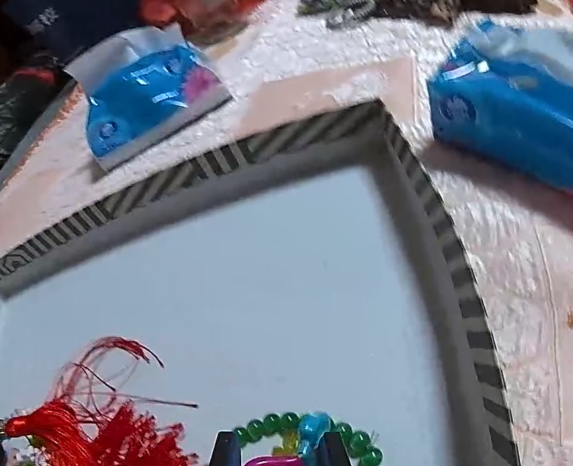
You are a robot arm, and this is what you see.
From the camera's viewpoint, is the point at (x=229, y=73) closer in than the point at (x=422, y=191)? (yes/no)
no

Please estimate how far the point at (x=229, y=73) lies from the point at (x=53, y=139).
Approximately 11.3 inches.

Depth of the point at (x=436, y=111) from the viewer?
Somewhere near 8.3 inches.

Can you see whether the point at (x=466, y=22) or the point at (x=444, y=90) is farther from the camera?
the point at (x=466, y=22)

